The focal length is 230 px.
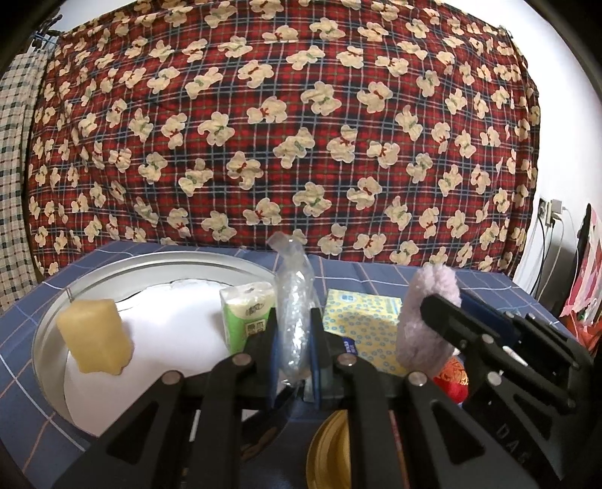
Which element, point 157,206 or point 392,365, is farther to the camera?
point 157,206

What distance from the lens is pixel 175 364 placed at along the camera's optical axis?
18.3cm

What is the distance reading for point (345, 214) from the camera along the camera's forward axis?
1.523 feet

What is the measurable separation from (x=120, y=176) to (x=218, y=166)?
0.838ft

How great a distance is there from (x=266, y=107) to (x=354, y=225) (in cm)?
30.2

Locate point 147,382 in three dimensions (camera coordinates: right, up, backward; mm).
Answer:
(-131, -112, -152)

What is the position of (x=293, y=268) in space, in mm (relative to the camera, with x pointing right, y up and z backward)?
(0, -5, -112)

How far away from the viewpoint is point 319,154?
40.6 centimetres

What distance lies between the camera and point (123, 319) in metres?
0.220

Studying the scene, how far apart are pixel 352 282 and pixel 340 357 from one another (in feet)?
1.103

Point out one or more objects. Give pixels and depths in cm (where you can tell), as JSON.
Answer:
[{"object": "yellow sponge", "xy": [94, 339]}, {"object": "green tissue pack", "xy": [246, 314], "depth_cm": 19.1}, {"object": "round metal tray", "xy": [48, 327]}, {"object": "crumpled clear plastic bag", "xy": [291, 301]}, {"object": "yellow dotted tissue packet", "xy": [361, 323], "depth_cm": 20.1}]

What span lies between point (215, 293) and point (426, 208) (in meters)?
0.480

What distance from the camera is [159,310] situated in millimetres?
250

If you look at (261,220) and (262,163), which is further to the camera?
(261,220)

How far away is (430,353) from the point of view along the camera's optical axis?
0.111 metres

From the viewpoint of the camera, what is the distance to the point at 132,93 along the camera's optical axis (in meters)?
0.319

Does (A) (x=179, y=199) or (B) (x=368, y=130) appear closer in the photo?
(B) (x=368, y=130)

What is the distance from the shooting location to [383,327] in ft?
0.641
